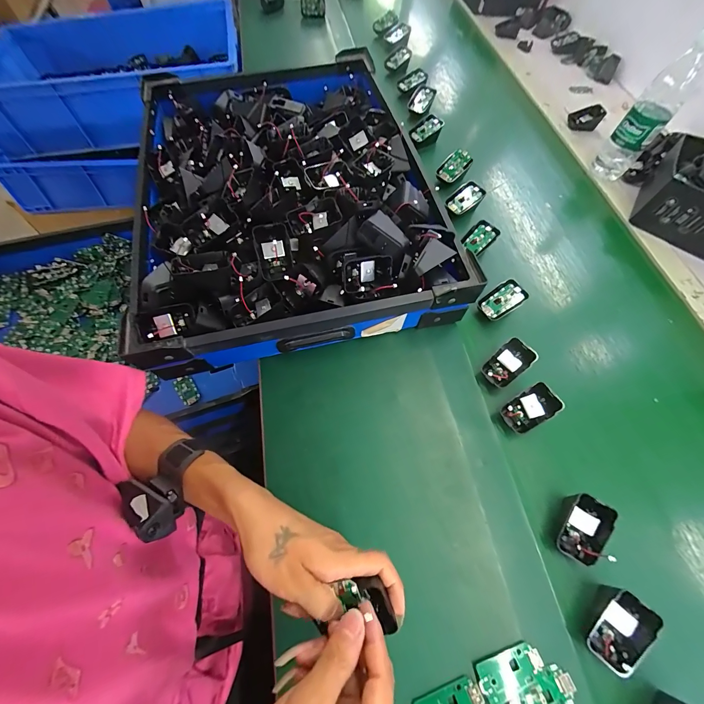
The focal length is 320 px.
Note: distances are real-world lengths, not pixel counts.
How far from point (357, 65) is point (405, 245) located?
20.54 inches

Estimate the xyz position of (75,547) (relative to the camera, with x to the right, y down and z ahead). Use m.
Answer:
(-0.198, 0.140, 0.230)

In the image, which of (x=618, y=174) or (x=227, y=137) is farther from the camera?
(x=618, y=174)

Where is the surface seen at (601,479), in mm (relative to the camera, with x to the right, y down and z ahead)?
(464, 238, 598)

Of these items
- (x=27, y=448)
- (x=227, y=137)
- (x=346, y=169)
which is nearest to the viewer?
(x=27, y=448)

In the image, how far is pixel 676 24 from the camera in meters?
0.784

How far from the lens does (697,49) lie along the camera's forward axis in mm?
503

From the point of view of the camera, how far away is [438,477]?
39.7 cm

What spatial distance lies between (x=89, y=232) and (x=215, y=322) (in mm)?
513

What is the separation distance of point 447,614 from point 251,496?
25.0 cm

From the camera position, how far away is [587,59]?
35.95 inches

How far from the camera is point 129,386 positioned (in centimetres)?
35.3

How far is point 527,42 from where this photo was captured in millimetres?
958

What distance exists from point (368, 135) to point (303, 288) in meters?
0.296

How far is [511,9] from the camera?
1019 millimetres

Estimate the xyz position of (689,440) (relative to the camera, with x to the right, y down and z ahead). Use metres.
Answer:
(0.537, 0.141, 0.510)

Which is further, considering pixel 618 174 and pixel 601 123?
pixel 601 123

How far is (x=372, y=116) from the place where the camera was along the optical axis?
601 millimetres

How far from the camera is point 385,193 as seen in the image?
0.498 meters

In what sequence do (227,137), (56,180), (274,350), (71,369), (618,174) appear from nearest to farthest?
(71,369) < (274,350) < (227,137) < (618,174) < (56,180)

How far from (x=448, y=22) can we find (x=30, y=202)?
4.955 ft

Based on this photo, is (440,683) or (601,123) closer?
(440,683)

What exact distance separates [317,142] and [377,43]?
2.142ft
